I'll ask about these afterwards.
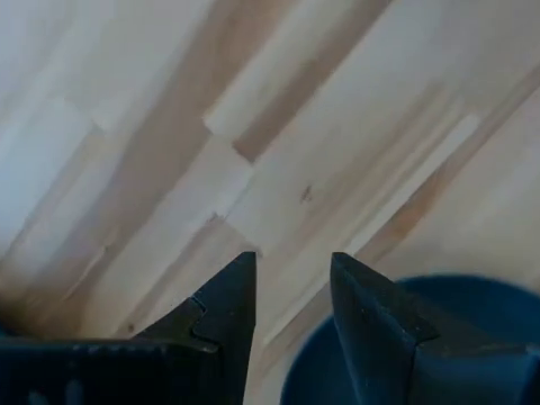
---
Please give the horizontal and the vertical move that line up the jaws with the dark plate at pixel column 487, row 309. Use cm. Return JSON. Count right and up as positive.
{"right_cm": 12, "up_cm": -8}
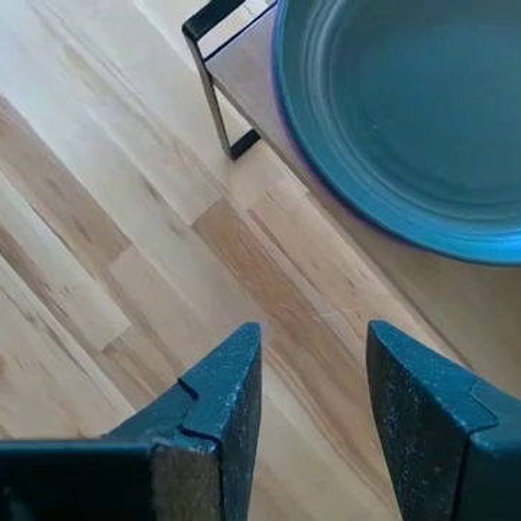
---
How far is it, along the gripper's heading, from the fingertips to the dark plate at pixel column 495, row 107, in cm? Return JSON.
{"answer_cm": 14}
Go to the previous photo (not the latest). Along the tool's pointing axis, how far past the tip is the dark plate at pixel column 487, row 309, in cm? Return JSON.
{"answer_cm": 9}
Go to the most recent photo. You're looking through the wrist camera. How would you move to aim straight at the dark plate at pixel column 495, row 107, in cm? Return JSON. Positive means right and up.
{"right_cm": 9, "up_cm": 5}
